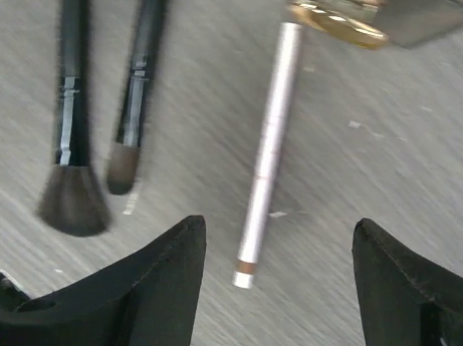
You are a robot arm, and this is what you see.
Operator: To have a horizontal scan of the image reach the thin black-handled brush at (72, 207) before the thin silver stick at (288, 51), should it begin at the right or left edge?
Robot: left
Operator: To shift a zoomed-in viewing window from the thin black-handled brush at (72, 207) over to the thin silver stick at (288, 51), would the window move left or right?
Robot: right
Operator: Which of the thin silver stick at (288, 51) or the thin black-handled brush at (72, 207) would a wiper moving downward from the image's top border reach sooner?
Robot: the thin silver stick
